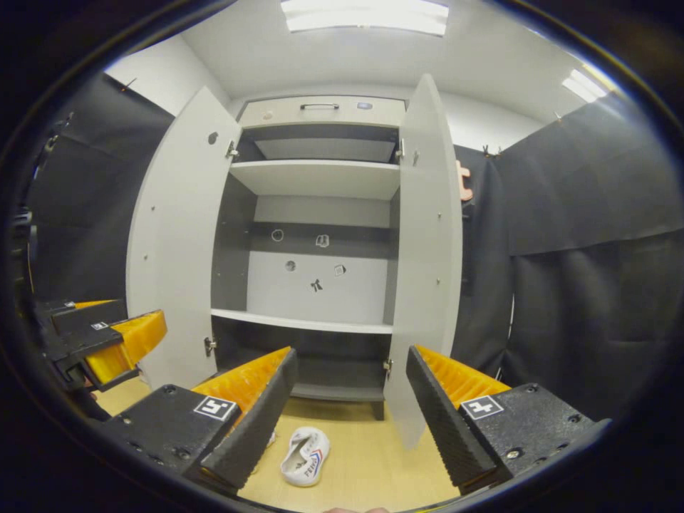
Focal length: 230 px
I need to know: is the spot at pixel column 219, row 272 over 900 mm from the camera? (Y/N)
N.
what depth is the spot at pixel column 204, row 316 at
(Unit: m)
~0.470 m.
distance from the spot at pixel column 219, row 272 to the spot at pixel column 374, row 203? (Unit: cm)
~58.5 cm.
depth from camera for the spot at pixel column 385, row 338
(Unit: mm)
~593 mm.
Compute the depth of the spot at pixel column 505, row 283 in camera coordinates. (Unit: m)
~1.007 m.
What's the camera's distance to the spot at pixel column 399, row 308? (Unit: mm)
~458 mm.
